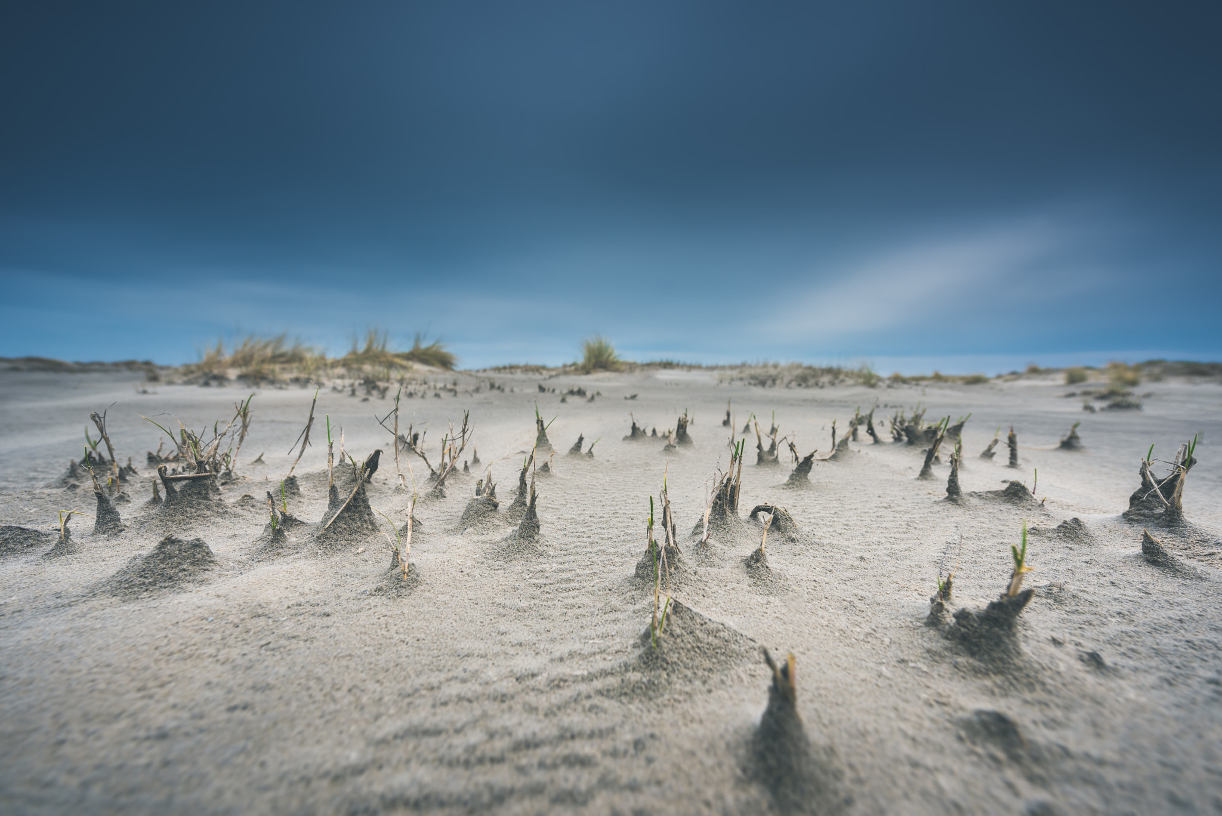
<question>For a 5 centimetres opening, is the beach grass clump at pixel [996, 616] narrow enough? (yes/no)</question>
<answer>No</answer>
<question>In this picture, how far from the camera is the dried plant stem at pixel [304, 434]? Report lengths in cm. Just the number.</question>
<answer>116</answer>
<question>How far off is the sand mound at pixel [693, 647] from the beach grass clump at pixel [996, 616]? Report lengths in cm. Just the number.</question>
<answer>35</answer>
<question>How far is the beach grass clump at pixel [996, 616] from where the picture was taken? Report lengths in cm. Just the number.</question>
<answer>63</answer>
